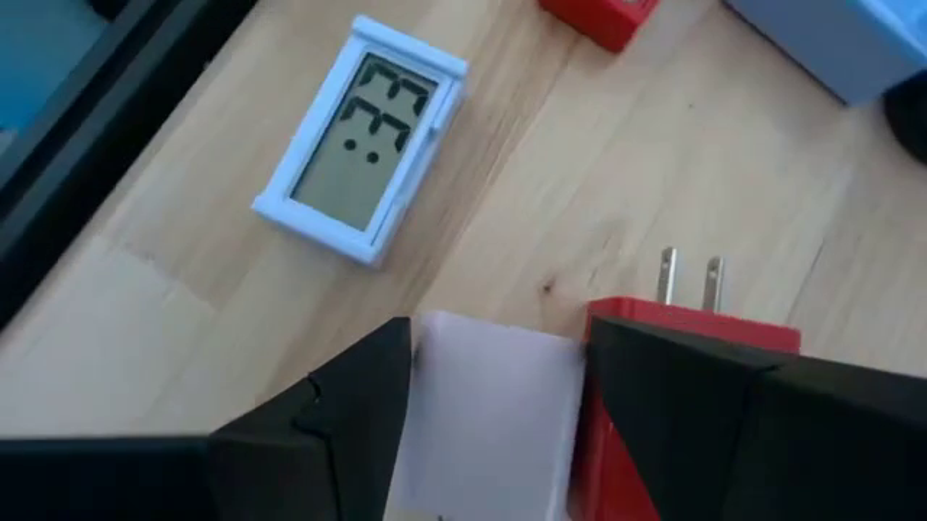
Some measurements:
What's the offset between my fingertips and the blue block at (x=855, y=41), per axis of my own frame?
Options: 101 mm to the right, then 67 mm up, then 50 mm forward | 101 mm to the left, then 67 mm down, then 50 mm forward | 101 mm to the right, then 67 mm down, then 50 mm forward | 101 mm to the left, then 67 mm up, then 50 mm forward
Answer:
101 mm to the right, then 67 mm up, then 50 mm forward
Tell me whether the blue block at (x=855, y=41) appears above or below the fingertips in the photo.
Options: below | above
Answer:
above
